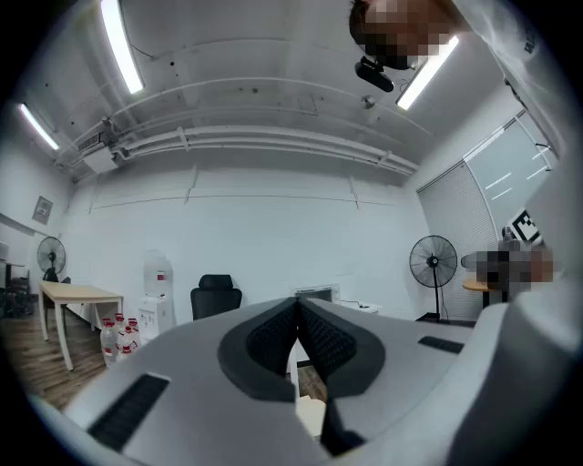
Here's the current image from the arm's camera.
Prompt: What is the distance between the camera and the surface at (337,194)?
Response: Close to 189cm.

Prompt: What is the distance between the camera and the surface at (393,208)?
Response: Close to 205cm.

Prompt: What is the distance between the camera and the surface at (225,288)?
Response: Close to 125cm.

Prompt: What is the distance between the camera and the surface at (316,159)?
Response: Close to 204cm.

Prompt: What is the distance between the camera and the surface at (238,276)?
Response: Close to 137cm.

Prompt: What is the distance between the camera and the surface at (217,122)?
Response: Close to 156cm.

Prompt: Measure the straight-line distance from the surface at (225,288) to the surface at (238,276).
Response: It comes to 19cm.

Prompt: Work out how far the surface at (306,276) is from the camera's viewpoint.
Response: Depth: 150cm.

